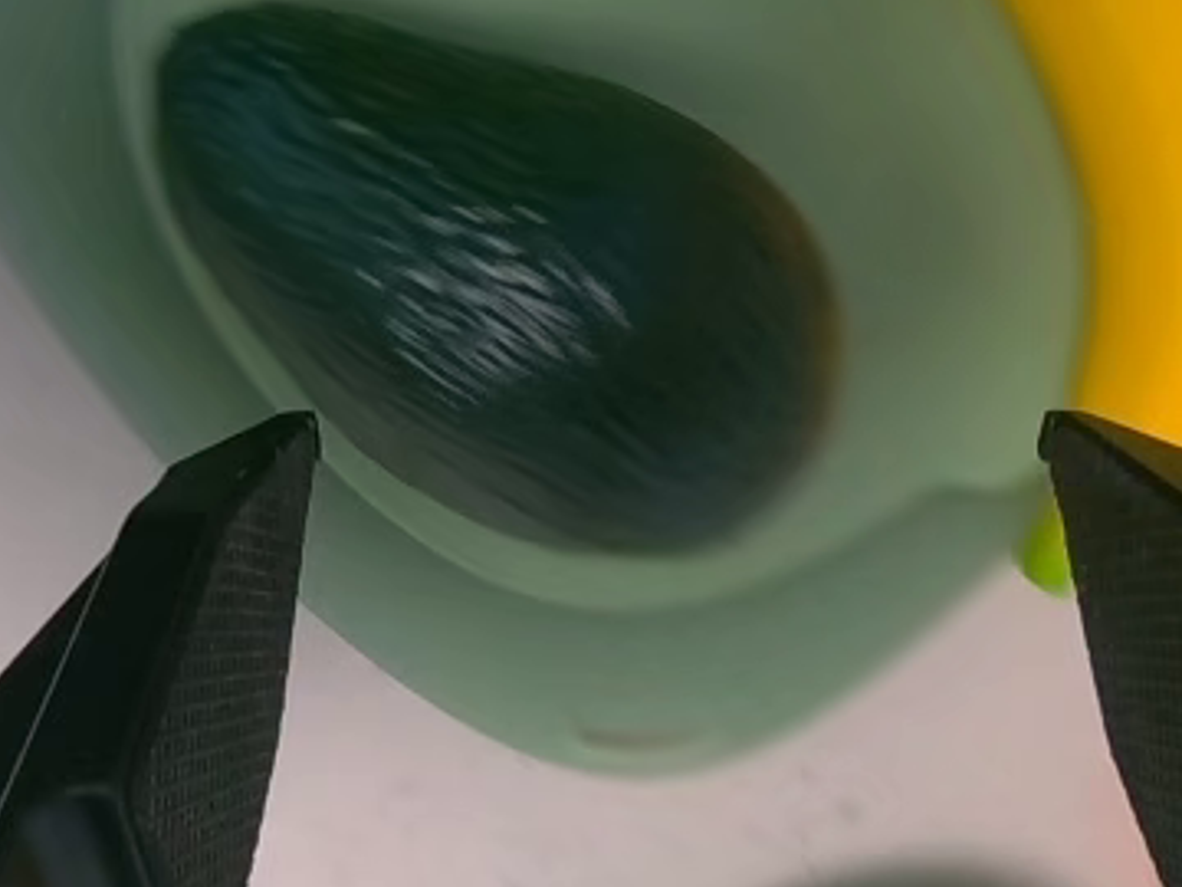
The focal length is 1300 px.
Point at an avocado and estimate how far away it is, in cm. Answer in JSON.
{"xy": [490, 277], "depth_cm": 16.7}
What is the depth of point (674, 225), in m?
0.174
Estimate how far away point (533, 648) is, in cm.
20.7
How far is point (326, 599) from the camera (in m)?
0.196
